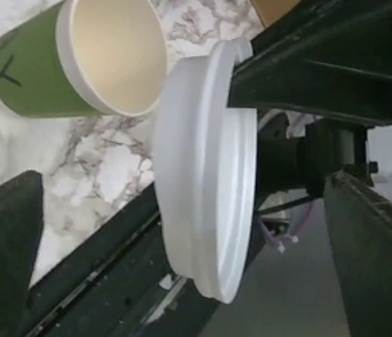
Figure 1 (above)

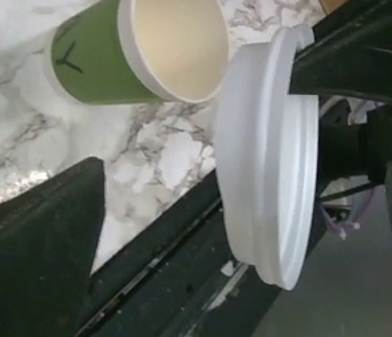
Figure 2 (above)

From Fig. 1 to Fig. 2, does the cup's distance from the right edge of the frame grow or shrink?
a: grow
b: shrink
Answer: b
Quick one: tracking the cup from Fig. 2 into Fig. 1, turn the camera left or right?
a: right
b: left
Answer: b
